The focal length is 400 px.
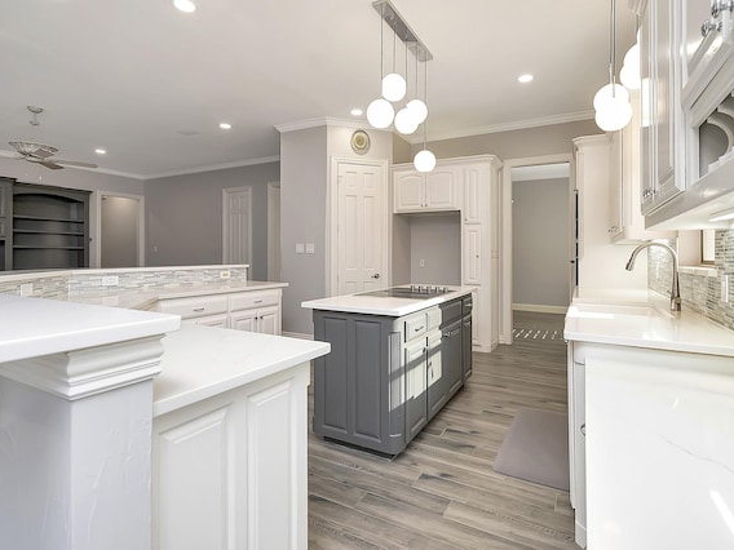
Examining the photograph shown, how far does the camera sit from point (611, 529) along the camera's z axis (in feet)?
1.88

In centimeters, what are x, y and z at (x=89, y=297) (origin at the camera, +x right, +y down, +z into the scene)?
(-197, 16, 288)

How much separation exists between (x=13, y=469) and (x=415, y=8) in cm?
319

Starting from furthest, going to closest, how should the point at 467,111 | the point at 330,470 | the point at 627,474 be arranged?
the point at 467,111 → the point at 330,470 → the point at 627,474

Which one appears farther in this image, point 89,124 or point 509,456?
point 89,124

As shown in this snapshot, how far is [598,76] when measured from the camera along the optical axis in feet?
12.4

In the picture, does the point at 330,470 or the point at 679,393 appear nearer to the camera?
the point at 679,393

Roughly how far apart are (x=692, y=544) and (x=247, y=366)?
2.90 feet

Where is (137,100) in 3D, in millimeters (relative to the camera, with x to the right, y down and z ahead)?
(-2526, -1933, 4448)

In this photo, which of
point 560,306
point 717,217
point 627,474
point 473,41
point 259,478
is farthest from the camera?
point 560,306

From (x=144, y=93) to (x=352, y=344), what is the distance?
3764 mm

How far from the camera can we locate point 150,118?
16.5ft

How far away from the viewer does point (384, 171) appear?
17.4ft

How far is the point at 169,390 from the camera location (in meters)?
0.83

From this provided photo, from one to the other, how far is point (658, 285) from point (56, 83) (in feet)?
19.2

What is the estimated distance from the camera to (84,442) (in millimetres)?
624

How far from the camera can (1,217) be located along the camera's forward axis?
20.4ft

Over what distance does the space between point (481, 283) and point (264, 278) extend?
3.82m

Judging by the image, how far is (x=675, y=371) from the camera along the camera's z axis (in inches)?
52.1

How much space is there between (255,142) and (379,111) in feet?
13.4

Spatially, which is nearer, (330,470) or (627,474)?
(627,474)

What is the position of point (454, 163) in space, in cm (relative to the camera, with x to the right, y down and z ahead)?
(112, -143, 505)

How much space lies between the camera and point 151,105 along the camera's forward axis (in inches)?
181
